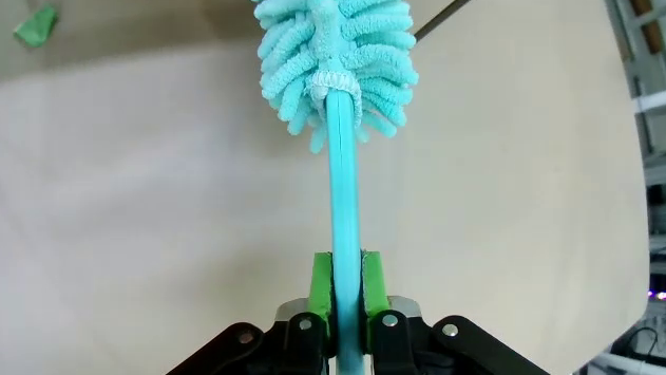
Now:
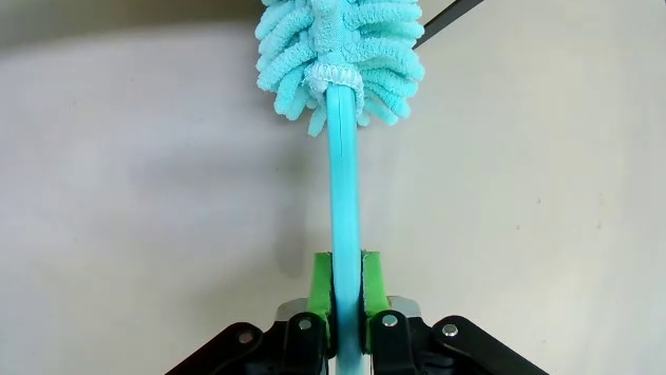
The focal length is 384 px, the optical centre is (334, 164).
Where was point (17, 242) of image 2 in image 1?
[122, 207]
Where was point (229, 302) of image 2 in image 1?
[299, 233]
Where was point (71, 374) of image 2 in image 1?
[168, 315]
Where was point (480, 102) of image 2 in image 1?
[455, 86]
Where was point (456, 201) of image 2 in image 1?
[446, 154]
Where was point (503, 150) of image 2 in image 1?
[475, 118]
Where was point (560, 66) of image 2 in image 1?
[512, 56]
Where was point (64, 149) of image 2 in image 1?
[166, 131]
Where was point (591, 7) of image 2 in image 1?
[535, 10]
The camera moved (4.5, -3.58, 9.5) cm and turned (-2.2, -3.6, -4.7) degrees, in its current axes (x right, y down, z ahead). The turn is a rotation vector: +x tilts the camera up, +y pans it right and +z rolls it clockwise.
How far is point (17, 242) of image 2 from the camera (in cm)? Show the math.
Match in image 1: (122, 207)
Lens distortion: too large to triangulate
Depth ≈ 16.6 cm
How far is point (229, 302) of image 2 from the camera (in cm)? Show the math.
Match in image 1: (299, 233)
Lens distortion: too large to triangulate
Depth ≈ 19.6 cm
